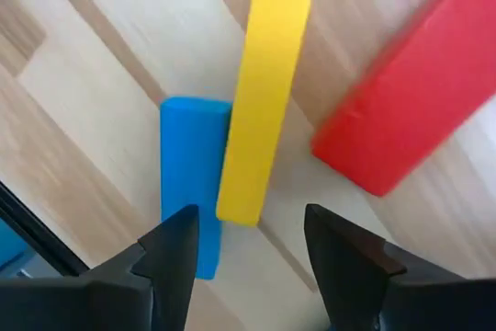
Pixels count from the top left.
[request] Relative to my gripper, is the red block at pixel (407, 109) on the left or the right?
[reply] Right, I think.
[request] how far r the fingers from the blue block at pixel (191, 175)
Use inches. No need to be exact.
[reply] 1in.
